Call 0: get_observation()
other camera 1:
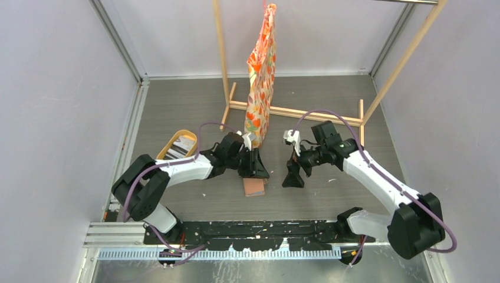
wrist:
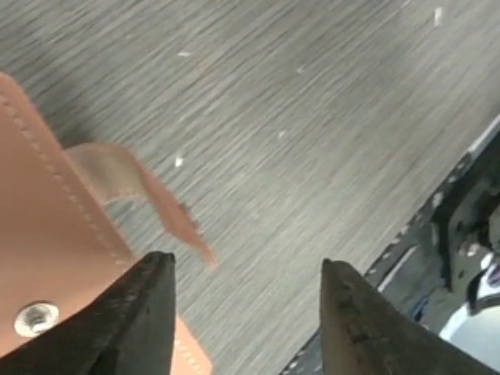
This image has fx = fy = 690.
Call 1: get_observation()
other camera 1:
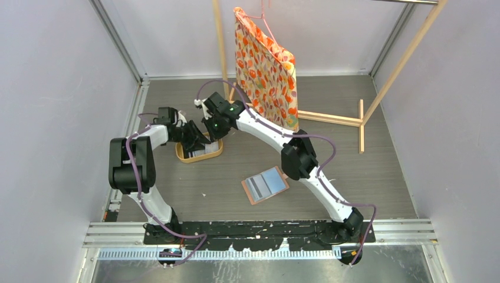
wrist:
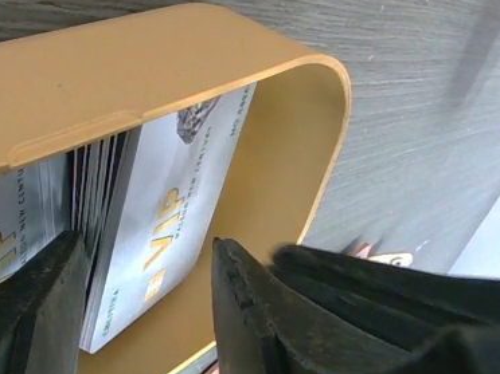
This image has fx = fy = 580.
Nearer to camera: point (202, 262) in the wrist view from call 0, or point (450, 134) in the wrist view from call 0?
point (202, 262) in the wrist view from call 0
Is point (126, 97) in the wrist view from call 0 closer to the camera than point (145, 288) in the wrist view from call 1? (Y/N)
N
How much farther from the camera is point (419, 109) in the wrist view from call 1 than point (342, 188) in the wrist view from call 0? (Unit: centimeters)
7.6 centimeters
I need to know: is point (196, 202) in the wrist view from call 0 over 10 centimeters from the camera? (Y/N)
Y
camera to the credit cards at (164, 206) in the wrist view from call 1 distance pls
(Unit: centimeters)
14.4 centimeters
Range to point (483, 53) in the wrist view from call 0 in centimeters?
35.7 centimeters
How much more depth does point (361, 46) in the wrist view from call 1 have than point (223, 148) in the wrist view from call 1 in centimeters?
10.2 centimeters
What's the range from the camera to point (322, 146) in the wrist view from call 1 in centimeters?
16.9 centimeters
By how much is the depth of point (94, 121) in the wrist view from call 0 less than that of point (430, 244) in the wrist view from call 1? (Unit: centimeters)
47.1 centimeters
